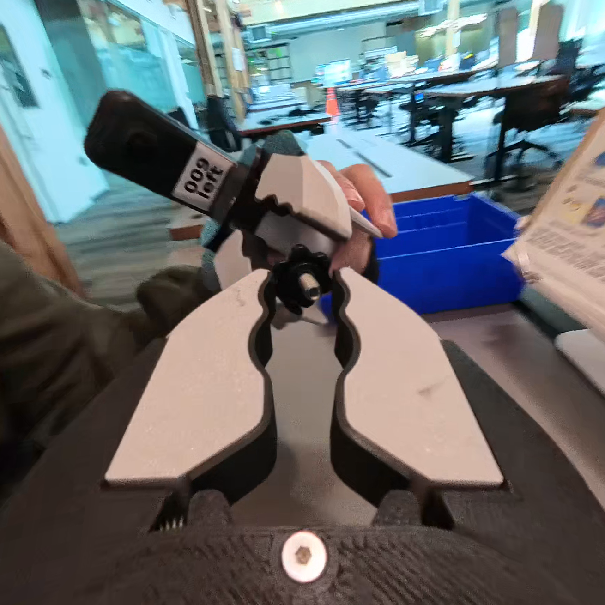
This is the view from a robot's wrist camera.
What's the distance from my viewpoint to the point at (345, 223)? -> Maybe 137 mm.
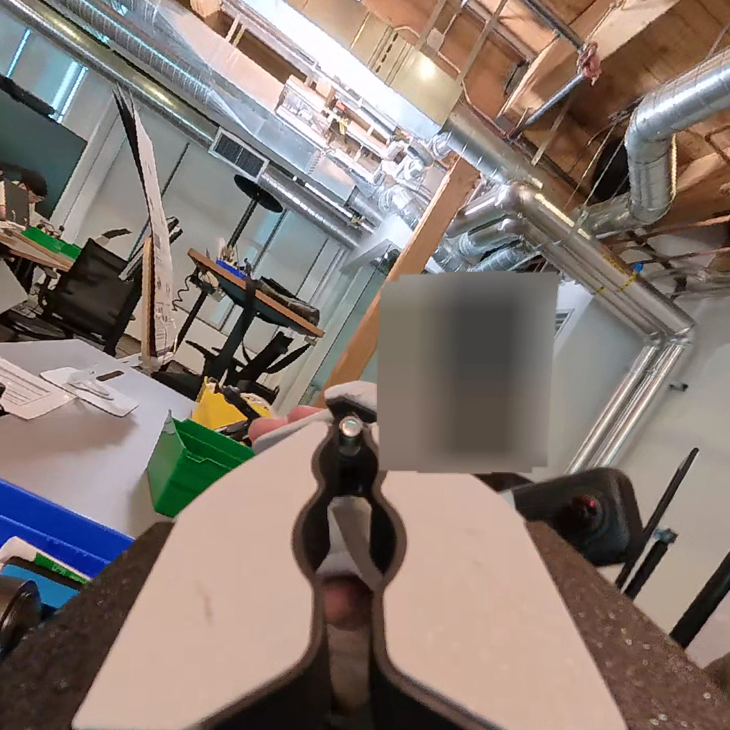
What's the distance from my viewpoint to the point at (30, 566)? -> Maybe 325 mm.
